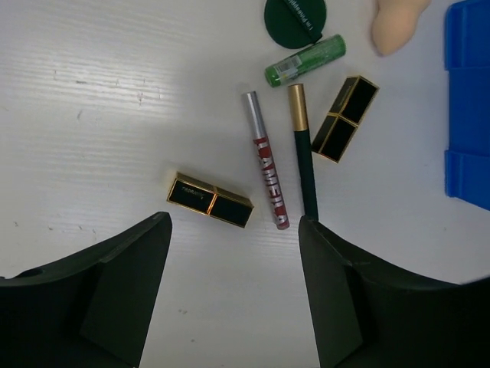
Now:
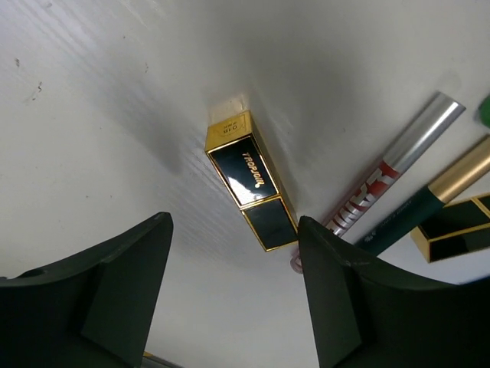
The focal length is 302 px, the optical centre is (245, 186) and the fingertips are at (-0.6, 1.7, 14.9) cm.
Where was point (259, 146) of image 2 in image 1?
[186, 180]
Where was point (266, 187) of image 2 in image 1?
[206, 195]
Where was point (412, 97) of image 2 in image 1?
[234, 106]
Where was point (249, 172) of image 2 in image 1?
[192, 194]
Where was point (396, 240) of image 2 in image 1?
[310, 166]
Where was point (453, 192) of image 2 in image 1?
[303, 121]
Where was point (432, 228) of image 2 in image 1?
[317, 144]
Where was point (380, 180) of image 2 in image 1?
[259, 148]
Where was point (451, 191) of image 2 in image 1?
[302, 121]
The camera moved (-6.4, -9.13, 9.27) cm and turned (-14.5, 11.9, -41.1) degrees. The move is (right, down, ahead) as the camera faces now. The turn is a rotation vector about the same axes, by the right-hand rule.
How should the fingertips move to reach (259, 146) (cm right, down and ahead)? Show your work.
In image 1: (186, 180)
Lens distortion: small
Without the rotation = (186, 180) rotated by (14.5, -11.9, 41.1) degrees = (167, 39)
Shift in y = 39 − 146 = -107 px
Pixels from centre = 39 − 186 = -147 px
Depth = (focal length × move down − pixels from centre × move ahead) / shift = (302 × (-9.13) − (-147) × 9.27) / (-107) = (-2757.26 − (-1362.69)) / (-107) = -1394.57 / (-107) = 13.0 cm
Right of the camera = (x − centre x) × depth / focal length = (259 − 245) × 13.0 / 302 = 0.6 cm
Down from the camera = (y − centre y) × depth / focal length = (146 − 186) × 13.0 / 302 = -1.7 cm
From the fingertips = (right, down, depth) − fingertips = (0.6, -1.7, 13.0) − (-0.6, 1.7, 14.9) = (1.2, -3.4, -1.9) cm
If I closed now, would that point be between the fingertips? no
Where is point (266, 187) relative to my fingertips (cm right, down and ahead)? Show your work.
In image 1: (206, 195)
Lens distortion: small
Without the rotation = (206, 195) rotated by (14.5, -11.9, 41.1) degrees = (174, 69)
Shift in y = 69 − 187 = -118 px
Pixels from centre = 69 − 186 = -117 px
Depth = (focal length × move down − pixels from centre × move ahead) / shift = (302 × (-9.13) − (-117) × 9.27) / (-118) = (-2757.26 − (-1084.59)) / (-118) = -1672.67 / (-118) = 14.2 cm
Right of the camera = (x − centre x) × depth / focal length = (266 − 245) × 14.2 / 302 = 1.0 cm
Down from the camera = (y − centre y) × depth / focal length = (187 − 186) × 14.2 / 302 = 0.0 cm
From the fingertips = (right, down, depth) − fingertips = (1.0, 0.0, 14.2) − (-0.6, 1.7, 14.9) = (1.6, -1.7, -0.7) cm
If I closed now, would that point be between the fingertips? maybe
